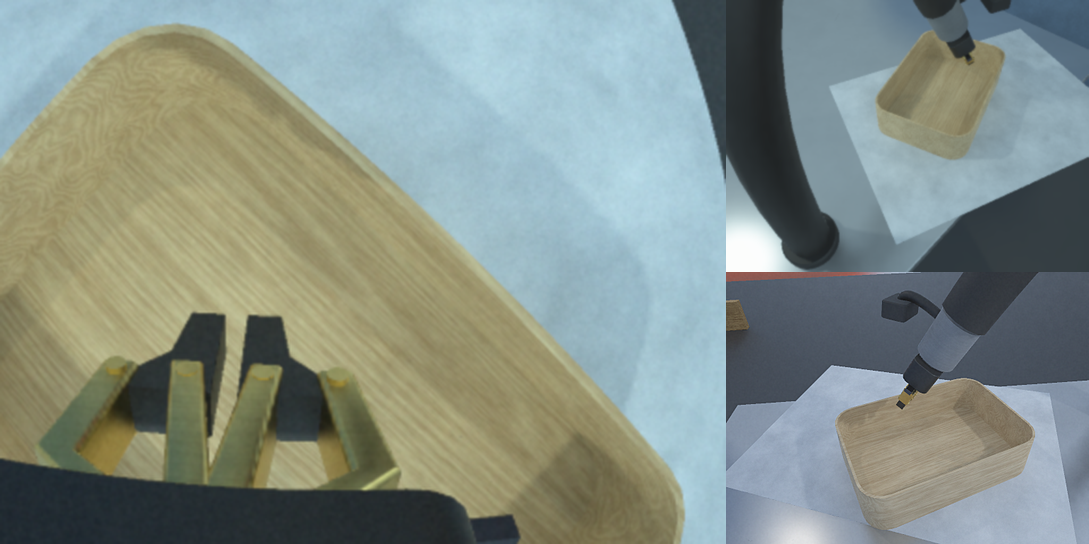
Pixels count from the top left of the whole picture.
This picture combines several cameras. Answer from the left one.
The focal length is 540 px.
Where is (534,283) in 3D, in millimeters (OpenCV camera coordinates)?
(80, 6, 241)

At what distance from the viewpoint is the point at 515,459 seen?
232 mm

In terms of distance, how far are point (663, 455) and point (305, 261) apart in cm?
21.0

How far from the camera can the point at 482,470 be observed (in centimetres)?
23.1

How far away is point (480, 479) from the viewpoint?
0.757 feet

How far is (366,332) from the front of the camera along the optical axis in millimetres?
232

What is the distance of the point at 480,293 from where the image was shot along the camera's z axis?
17.8 cm

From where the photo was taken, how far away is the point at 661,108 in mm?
252

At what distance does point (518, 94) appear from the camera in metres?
0.247

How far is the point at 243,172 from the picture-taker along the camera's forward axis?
0.765 feet

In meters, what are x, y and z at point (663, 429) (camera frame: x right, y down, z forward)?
(0.157, 0.081, 0.241)

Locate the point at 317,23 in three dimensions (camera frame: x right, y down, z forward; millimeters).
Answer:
(-19, -122, 243)

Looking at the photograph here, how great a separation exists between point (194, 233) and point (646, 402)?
0.772ft

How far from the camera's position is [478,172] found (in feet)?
0.796
